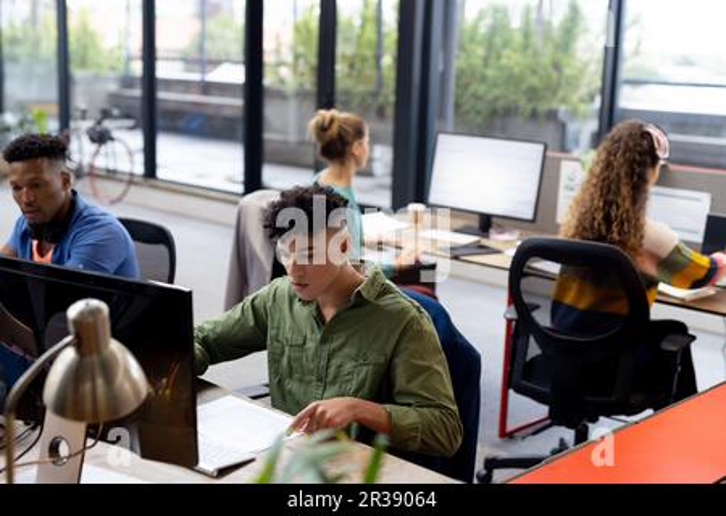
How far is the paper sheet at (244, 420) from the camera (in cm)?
195.7
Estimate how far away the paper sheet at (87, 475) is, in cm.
171.1
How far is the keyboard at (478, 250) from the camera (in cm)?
391.1
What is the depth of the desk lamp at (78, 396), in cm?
112.3
